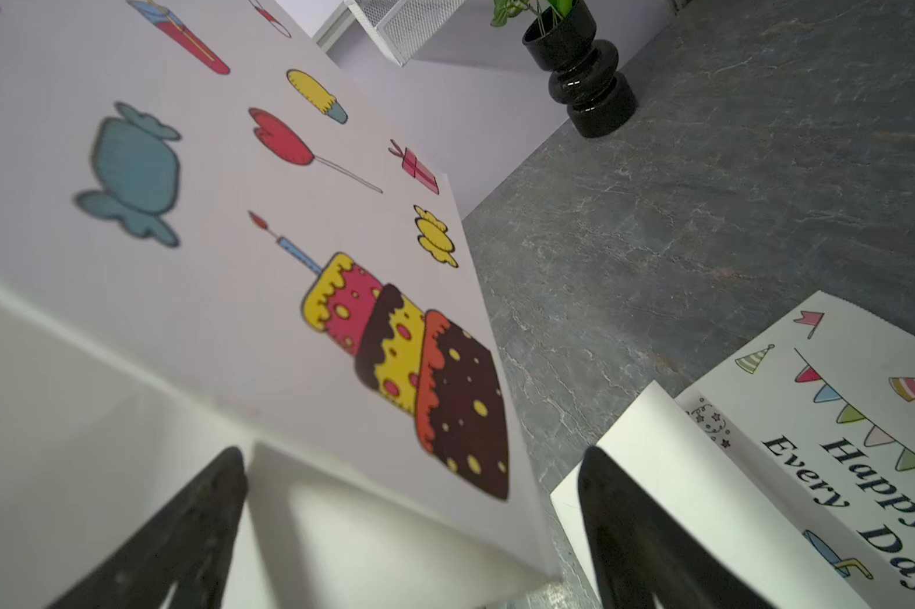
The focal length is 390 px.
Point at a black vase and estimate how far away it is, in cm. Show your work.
Position in the image: (589, 86)
Edges: (549, 8), (614, 130)
Apparent size = sqrt((614 - 549)^2 + (130 - 8)^2) = 138 px
Real size: about 19.2 cm
Distance = focal length * real size / apparent size = 390 * 19.2 / 138 = 54.3 cm
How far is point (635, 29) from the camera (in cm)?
68.1
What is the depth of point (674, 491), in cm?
27.5
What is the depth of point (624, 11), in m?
0.670
